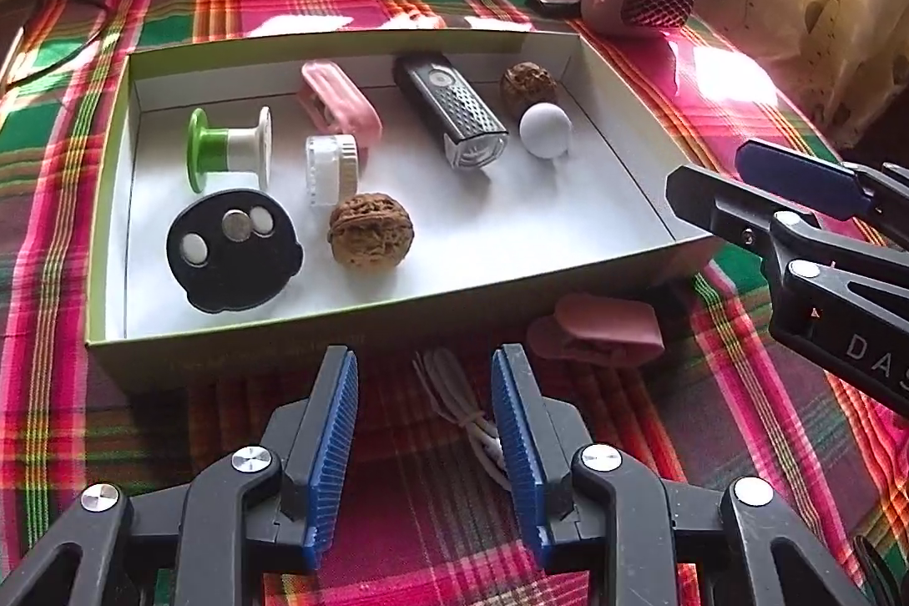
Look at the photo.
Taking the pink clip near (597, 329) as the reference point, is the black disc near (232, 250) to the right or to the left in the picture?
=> left
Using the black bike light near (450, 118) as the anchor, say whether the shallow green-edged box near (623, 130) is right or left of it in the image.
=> right
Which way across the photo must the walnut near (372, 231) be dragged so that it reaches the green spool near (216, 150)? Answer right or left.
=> left
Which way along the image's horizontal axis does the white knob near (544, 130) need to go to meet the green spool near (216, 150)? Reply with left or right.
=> left
